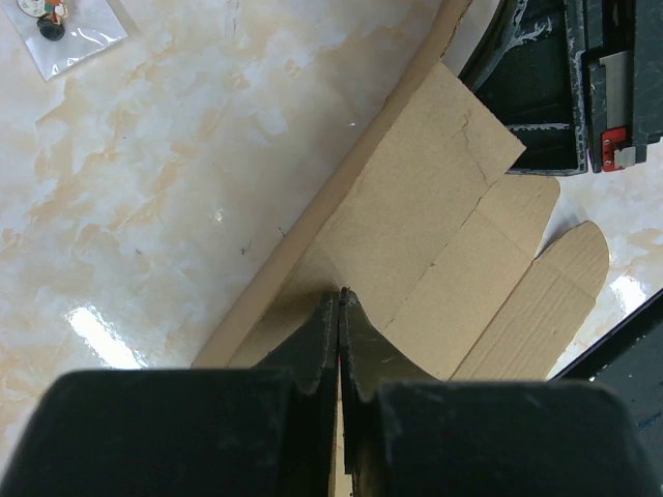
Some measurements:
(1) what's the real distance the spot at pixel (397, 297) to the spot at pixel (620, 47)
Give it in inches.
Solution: about 4.4 in
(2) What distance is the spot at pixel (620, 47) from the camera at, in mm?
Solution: about 132 mm
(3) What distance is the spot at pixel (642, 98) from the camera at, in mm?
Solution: about 135 mm
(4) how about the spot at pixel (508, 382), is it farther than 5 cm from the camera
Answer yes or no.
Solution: no
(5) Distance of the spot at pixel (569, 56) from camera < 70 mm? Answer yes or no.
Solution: no
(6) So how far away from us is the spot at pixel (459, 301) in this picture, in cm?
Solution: about 25.7 cm
